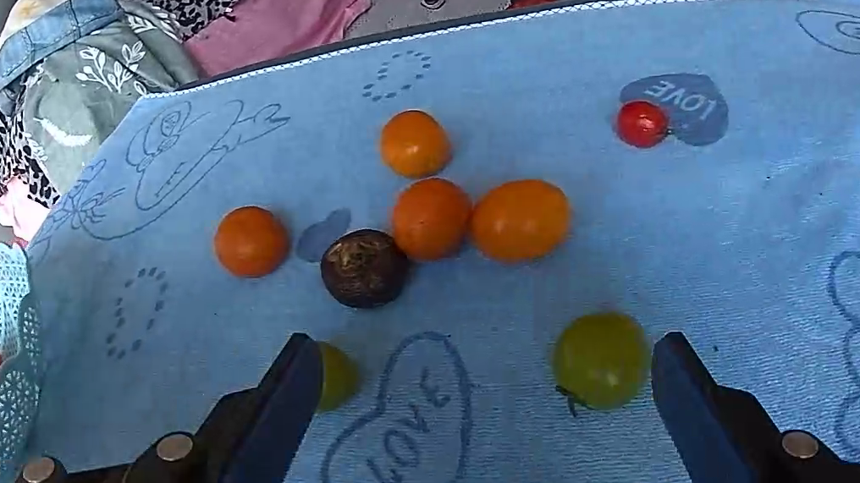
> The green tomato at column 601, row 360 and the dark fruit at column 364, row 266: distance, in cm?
11.3 cm.
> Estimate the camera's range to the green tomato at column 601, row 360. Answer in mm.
163 mm.
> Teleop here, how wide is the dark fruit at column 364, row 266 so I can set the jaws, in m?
0.037 m.
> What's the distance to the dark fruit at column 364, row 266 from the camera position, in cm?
22.5 cm.
